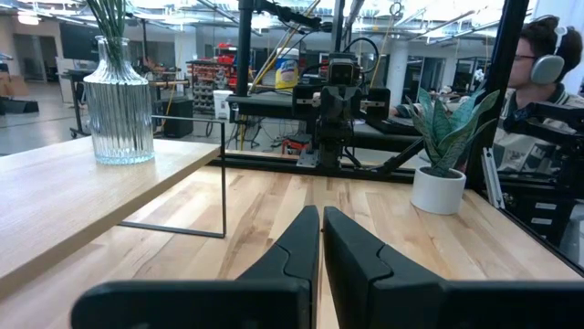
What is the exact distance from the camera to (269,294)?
35 mm

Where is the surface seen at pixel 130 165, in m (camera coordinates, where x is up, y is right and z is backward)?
(0.002, -0.172, -0.309)

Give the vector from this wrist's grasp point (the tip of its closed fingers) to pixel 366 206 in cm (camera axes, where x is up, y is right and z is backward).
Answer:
(-5.7, 13.3, -47.9)

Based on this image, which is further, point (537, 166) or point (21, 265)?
point (537, 166)

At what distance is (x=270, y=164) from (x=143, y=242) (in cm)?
39.4

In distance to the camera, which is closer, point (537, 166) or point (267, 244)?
point (267, 244)

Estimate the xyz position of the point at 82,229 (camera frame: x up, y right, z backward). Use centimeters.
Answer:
(-4.0, -13.6, -18.8)

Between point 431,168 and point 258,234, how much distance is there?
0.387m

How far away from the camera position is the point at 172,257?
1.293 feet

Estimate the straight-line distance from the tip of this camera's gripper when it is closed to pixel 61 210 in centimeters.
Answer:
20.1

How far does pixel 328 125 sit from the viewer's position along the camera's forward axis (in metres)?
0.713

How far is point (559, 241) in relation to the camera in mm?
730

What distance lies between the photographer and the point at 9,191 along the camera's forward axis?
232 millimetres

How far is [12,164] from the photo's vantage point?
28.9 centimetres

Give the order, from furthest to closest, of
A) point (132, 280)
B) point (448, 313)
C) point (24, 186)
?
point (132, 280), point (24, 186), point (448, 313)

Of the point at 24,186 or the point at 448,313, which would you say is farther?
the point at 24,186

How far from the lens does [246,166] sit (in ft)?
2.508

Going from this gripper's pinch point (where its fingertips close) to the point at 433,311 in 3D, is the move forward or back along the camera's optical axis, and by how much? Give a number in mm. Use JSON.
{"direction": "back", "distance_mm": 72}

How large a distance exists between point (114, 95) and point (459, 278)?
46.2cm

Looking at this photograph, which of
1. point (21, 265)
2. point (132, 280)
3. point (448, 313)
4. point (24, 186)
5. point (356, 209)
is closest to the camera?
point (448, 313)

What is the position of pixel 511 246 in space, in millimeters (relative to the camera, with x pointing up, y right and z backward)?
(-128, 352, -474)

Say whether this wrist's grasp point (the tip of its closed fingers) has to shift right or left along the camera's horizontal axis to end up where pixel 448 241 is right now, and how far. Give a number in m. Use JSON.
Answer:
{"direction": "right", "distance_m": 0.239}

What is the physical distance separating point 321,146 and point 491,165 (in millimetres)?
387

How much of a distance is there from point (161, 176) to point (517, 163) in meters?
0.814

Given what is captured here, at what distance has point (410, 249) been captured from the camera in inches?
17.76

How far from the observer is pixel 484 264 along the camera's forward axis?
0.420 m

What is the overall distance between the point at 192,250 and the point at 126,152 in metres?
0.169
